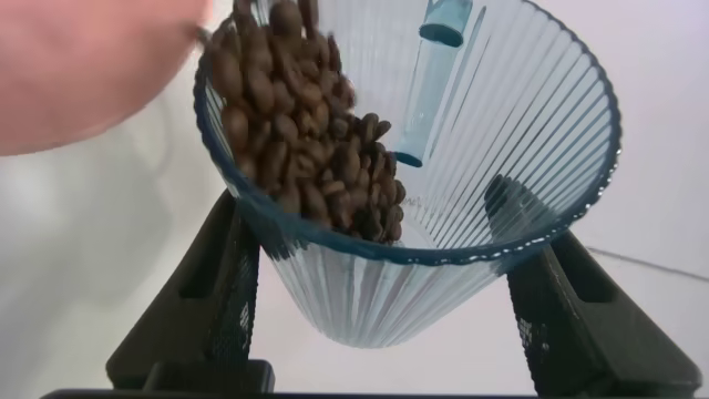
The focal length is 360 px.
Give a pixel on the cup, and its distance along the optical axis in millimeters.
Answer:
(486, 211), 125 millimeters

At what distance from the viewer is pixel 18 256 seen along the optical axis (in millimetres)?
152

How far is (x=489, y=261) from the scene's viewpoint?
0.063m

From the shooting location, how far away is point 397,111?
0.143 m

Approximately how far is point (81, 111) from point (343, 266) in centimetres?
7.7

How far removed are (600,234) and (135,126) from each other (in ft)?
1.519

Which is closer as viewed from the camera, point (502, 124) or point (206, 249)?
point (206, 249)

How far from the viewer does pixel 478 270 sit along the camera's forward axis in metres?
0.067

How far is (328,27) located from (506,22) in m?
0.056

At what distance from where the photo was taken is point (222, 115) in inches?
3.40

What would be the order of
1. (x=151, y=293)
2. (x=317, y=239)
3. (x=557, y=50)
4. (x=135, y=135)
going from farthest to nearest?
(x=151, y=293) → (x=135, y=135) → (x=557, y=50) → (x=317, y=239)

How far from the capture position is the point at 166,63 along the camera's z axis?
0.364 ft

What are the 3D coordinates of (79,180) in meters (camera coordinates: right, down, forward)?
(-0.132, -0.011, 0.173)

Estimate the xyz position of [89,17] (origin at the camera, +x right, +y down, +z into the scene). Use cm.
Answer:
(-8.1, -5.8, 11.0)

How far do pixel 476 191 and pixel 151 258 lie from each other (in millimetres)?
225

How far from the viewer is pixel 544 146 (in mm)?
105

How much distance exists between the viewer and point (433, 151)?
14.6 cm

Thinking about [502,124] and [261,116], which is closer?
[261,116]
